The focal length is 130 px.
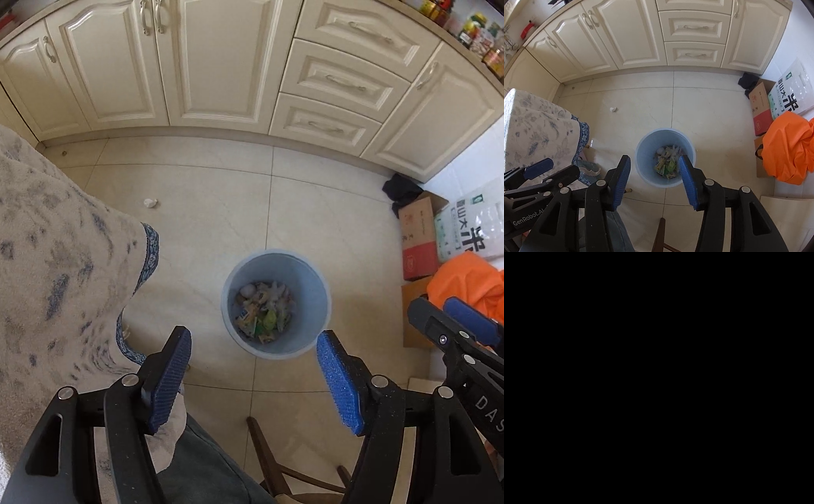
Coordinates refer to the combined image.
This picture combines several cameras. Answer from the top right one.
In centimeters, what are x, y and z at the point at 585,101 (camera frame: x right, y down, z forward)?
(-65.2, -21.8, 99.9)

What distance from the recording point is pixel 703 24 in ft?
1.674

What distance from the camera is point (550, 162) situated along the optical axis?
13.7 cm

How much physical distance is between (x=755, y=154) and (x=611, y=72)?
46.77 inches

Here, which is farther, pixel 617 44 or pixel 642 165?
pixel 617 44

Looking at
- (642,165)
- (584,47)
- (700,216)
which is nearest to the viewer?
(642,165)

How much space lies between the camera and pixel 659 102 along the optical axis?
2.867ft

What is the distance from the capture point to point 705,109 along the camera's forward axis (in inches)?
31.87

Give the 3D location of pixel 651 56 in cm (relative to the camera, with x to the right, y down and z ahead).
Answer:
(-4.7, -48.7, 81.1)

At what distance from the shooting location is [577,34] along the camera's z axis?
56.6cm

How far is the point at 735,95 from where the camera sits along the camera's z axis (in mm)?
813

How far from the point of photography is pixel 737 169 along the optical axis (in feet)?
2.116

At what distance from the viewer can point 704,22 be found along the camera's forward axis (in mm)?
496

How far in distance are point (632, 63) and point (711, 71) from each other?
0.621 m

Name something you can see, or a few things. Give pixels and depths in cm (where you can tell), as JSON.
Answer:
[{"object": "rice sack", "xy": [791, 96]}, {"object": "cardboard box", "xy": [760, 111], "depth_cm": 62.4}, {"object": "orange bag", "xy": [789, 146]}, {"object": "green wrapper", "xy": [670, 166], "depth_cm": 66.9}]

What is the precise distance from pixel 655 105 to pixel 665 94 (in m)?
0.116

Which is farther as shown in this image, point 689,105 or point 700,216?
point 689,105

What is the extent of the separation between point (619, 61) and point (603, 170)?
0.803m
